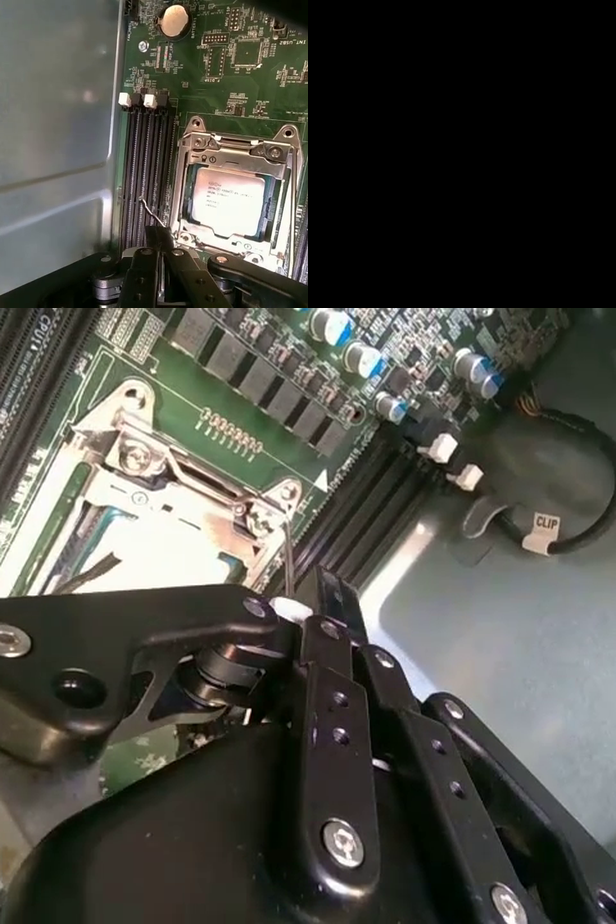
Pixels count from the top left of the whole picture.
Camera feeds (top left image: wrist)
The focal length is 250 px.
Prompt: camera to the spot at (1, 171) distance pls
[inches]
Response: 4.7 in.

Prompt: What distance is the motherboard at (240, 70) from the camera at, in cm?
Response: 16.1 cm.

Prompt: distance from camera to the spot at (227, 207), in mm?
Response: 166 mm.

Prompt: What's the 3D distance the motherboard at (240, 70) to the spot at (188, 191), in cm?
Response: 8.5 cm.

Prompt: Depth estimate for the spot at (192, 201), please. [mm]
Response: 176 mm.

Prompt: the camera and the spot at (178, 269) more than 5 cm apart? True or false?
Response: True.

